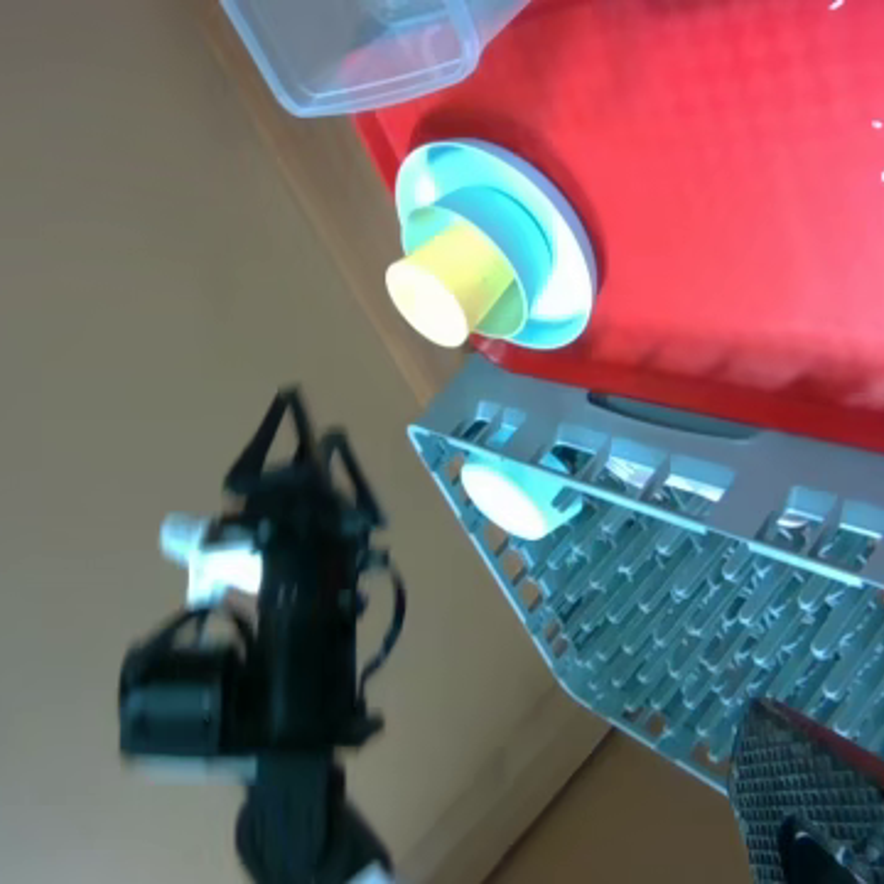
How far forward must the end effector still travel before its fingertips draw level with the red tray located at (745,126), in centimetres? 35.9 cm
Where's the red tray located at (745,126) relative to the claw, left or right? right
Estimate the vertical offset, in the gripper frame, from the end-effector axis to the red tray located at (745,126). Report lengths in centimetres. 4.9 cm up
